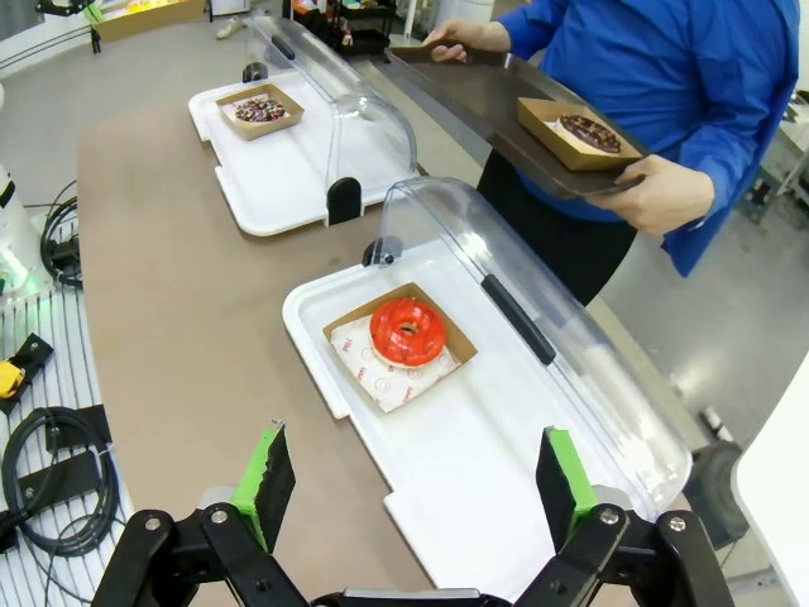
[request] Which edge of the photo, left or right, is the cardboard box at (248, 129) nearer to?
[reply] left
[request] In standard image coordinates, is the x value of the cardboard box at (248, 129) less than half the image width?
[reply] yes
